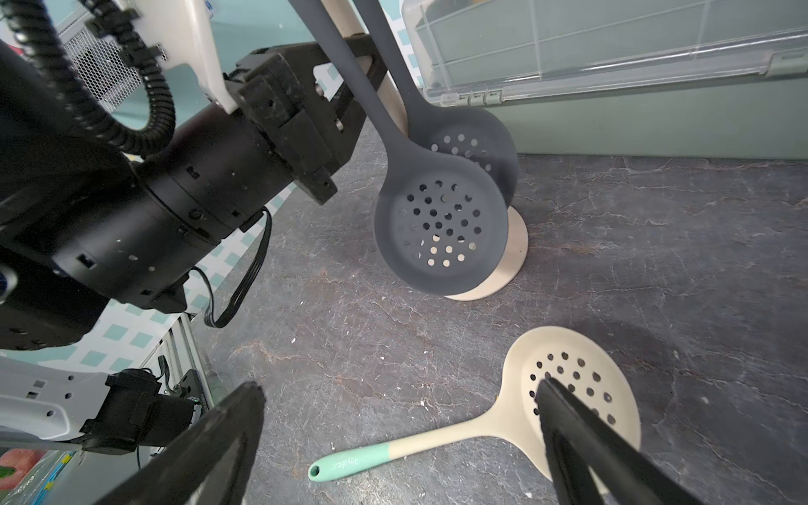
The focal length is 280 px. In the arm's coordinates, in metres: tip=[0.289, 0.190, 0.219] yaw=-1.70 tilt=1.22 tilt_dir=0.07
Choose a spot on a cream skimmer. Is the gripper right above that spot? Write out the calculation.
Cream skimmer: pixel (515, 406)
Going straight down, the gripper lands at: (521, 464)
Offset right in the picture ≈ 0.007 m (measured parallel to the ground, though from here the point appears left of the landing spot)
Offset up in the picture ≈ 0.036 m
Picture right, in the arm's axes = (cos(yaw), sin(yaw)) = (cos(-1.70), sin(-1.70)) = (-0.129, -0.992)
Picture up, in the arm's axes = (-sin(yaw), cos(yaw)) = (0.992, -0.129)
Move = offset right · picture right + offset up · picture up = 0.007 · (-0.129, -0.992) + 0.036 · (0.992, -0.129) = (0.035, -0.012) m
Target = tip + move = (0.289, 0.190) + (0.035, -0.012) = (0.324, 0.178) m
Distance to move = √(0.035² + (-0.012)²) = 0.037 m
Lined up (within 0.02 m)? 0.037 ≥ 0.02, so no
